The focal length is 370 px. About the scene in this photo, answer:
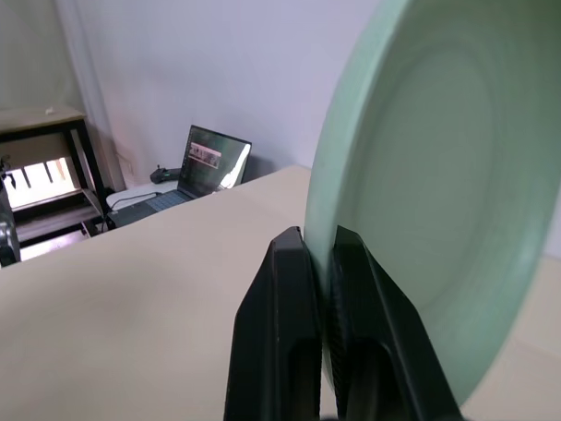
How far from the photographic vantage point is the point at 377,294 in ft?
0.221

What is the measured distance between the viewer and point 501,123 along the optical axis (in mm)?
163

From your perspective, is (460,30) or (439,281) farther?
(439,281)

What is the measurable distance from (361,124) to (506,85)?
11.9 centimetres

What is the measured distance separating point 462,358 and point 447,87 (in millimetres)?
115

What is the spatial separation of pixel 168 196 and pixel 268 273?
110.7cm

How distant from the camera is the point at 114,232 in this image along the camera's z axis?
0.661m

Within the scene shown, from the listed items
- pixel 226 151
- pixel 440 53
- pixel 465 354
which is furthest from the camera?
pixel 226 151

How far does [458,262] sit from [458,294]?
1.5 centimetres

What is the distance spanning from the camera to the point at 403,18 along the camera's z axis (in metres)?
0.066

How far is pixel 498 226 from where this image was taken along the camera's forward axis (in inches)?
7.20

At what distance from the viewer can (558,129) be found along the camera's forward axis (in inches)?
6.46

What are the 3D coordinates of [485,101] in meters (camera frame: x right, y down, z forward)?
(0.085, -0.046, 0.151)

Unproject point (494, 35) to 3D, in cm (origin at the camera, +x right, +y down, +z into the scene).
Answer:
(7.8, -6.4, 13.1)

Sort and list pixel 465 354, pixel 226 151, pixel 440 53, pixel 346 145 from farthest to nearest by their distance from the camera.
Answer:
1. pixel 226 151
2. pixel 465 354
3. pixel 440 53
4. pixel 346 145

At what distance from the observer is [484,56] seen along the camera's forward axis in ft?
0.448

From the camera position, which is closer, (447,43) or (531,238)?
(447,43)

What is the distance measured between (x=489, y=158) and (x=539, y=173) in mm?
29

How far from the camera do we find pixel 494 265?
0.182m

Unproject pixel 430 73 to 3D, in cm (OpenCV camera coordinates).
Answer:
(5.0, -4.6, 12.1)

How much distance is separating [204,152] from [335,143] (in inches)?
40.98

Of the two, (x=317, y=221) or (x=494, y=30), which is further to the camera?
(x=494, y=30)

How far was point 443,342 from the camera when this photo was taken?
0.525 ft
